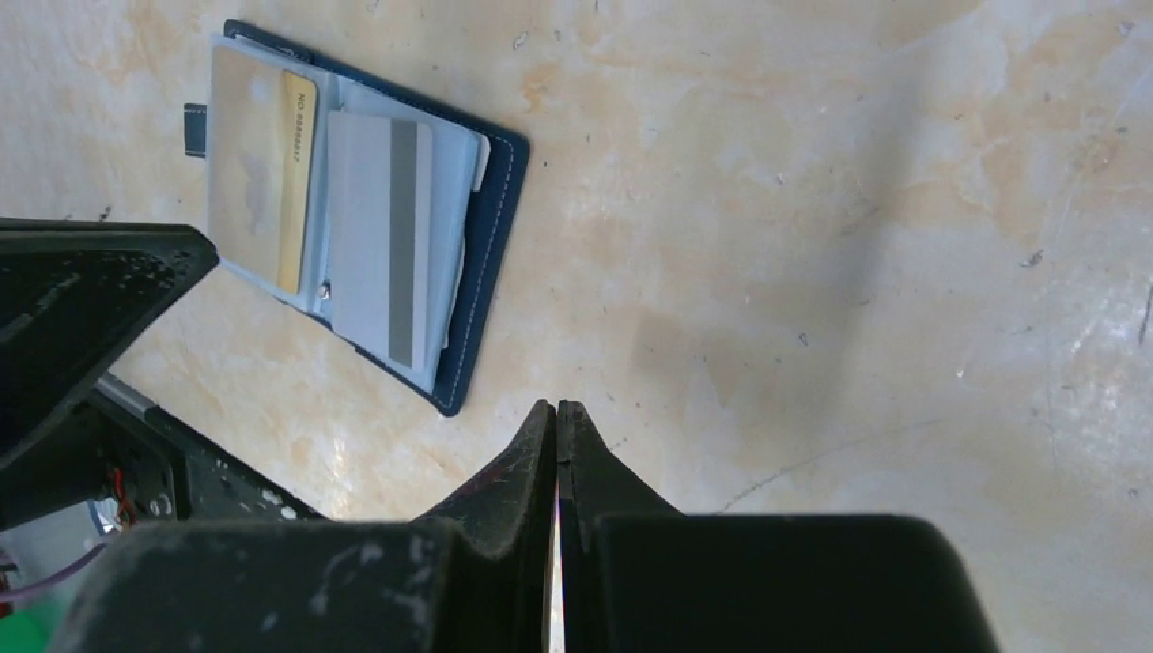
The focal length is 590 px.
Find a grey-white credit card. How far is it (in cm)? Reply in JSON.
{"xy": [378, 146], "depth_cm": 20.0}
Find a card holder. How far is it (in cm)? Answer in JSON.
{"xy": [494, 196], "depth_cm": 18.5}
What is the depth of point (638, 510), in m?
0.080
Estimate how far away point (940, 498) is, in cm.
14.3
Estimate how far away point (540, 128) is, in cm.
17.8
